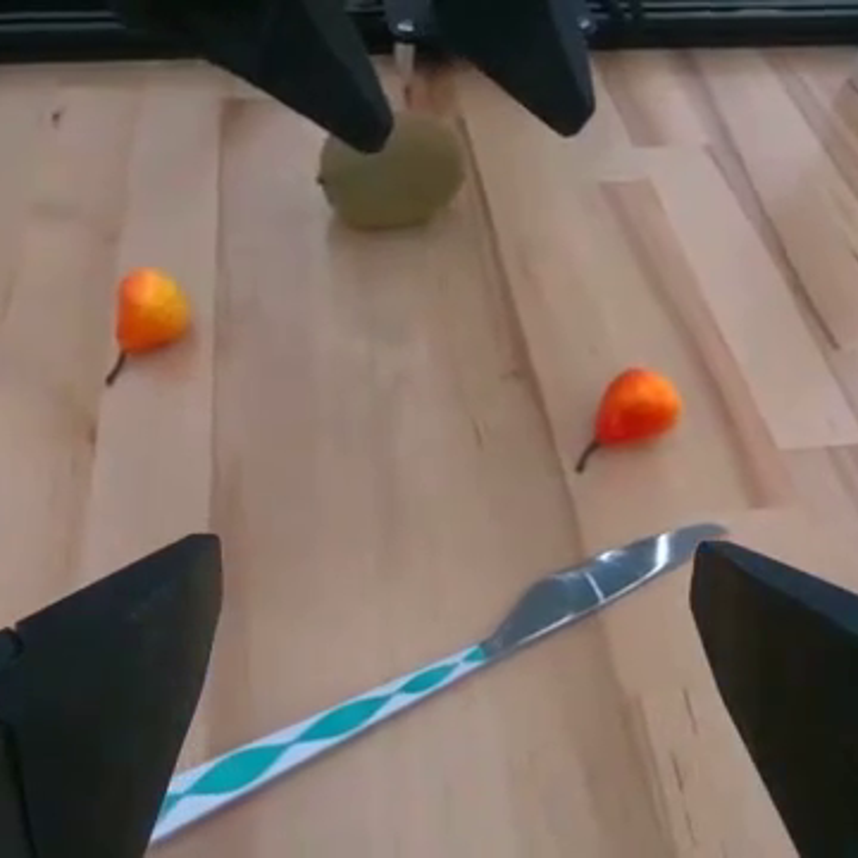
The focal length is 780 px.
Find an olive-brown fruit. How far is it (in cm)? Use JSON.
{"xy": [392, 175], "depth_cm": 36.3}
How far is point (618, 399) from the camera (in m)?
0.306
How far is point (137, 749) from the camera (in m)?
0.082
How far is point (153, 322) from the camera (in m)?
0.322
